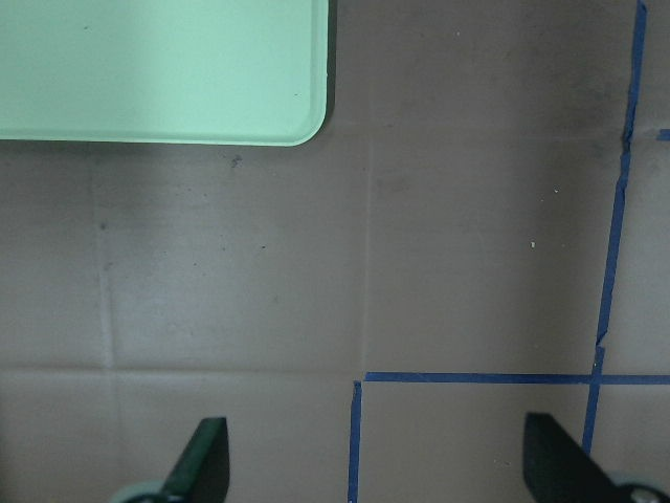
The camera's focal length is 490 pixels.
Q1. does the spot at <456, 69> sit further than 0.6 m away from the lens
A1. No.

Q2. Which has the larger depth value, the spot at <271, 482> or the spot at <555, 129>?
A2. The spot at <271, 482>.

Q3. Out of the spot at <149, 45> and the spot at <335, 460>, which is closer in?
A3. The spot at <149, 45>.

